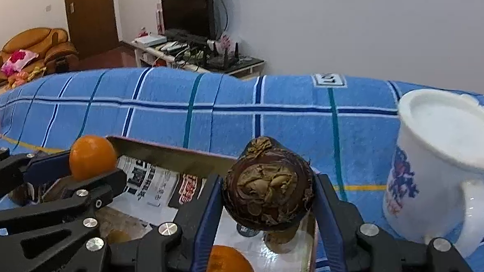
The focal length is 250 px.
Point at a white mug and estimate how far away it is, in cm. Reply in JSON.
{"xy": [454, 147], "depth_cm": 12.2}
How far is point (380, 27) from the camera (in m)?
0.997
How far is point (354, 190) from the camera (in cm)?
21.9
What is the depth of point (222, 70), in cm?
142.9
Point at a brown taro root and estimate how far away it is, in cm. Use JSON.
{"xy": [268, 185], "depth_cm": 10.2}
